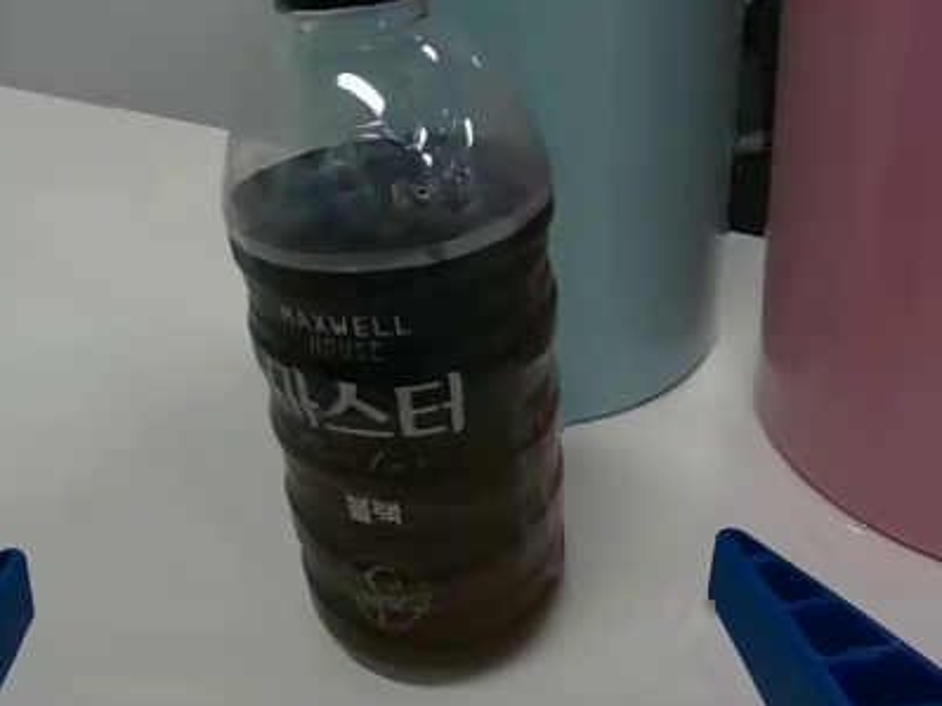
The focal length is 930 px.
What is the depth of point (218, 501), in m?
0.297
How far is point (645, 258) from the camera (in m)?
0.282
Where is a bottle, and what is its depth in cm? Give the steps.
Location: (397, 298)
Opposite edges: (245, 291), (548, 240)
Span in pixels = √((548 − 245)² + (291 − 240)²) = 307 px
Real span ≈ 6.1 cm
Distance = focal length × real span ÷ span in pixels = 930 × 6.1 ÷ 307 = 18.5 cm
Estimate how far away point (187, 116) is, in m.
1.634
